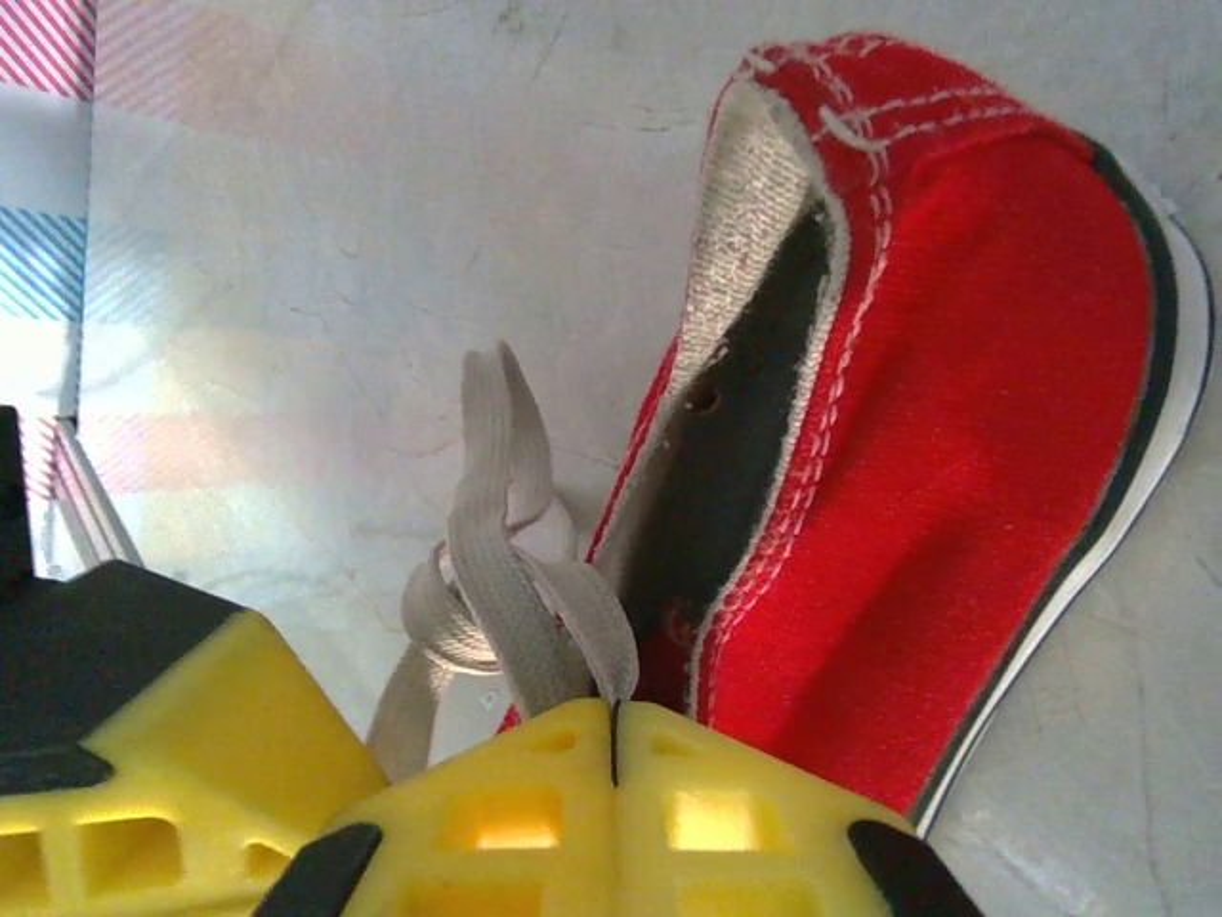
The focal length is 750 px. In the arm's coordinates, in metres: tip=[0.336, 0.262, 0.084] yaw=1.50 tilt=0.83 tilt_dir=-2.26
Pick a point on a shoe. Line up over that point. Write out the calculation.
Shoe: at (923, 396)
Where the gripper would land: (714, 698)
Gap right in the image ≈ 0.031 m
Gap up in the image ≈ 0.041 m
Image right, in the arm's axes = (cos(yaw), sin(yaw)) = (cos(1.50), sin(1.50)) = (0.071, 0.997)
Image up, in the arm's axes = (-sin(yaw), cos(yaw)) = (-0.997, 0.071)
Move = gap right × image right + gap up × image up = 0.031 × (0.071, 0.997) + 0.041 × (-0.997, 0.071) = (-0.039, 0.034) m
Goal = tip + move = (0.336, 0.262) + (-0.039, 0.034) = (0.297, 0.296) m
Distance to move = √((-0.039)² + 0.034²) = 0.052 m
Already lined up (within 0.02 m)? 0.052 ≥ 0.02, so no
